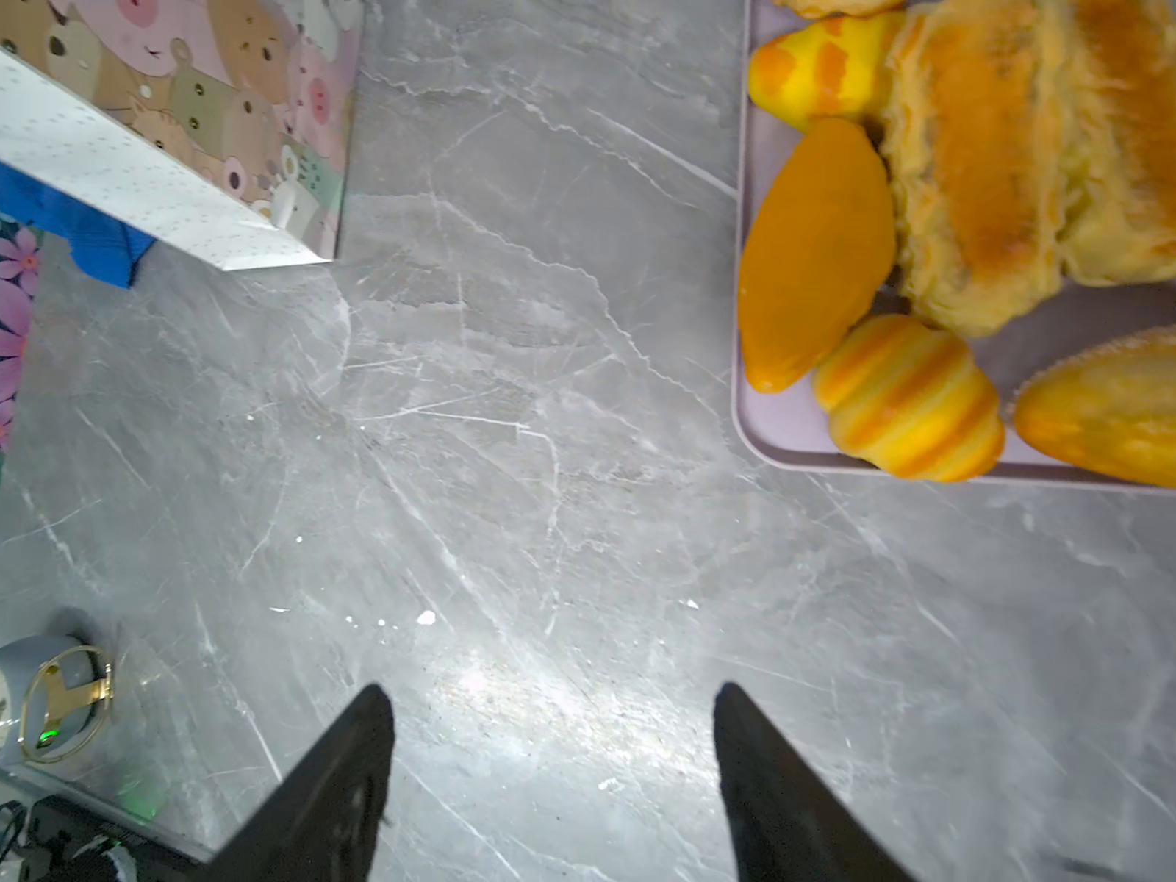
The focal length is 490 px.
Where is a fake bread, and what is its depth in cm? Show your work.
Position in the image: (817, 252)
Opposite edges: (752, 227), (874, 294)
Size in pixels = √((874 - 752)² + (294 - 227)²) = 139 px
True size ≈ 6.7 cm
Depth = focal length · true size / size in pixels = 490 · 6.7 / 139 = 23.6 cm
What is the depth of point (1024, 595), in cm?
24.9
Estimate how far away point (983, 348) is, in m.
0.262
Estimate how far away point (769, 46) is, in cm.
27.9
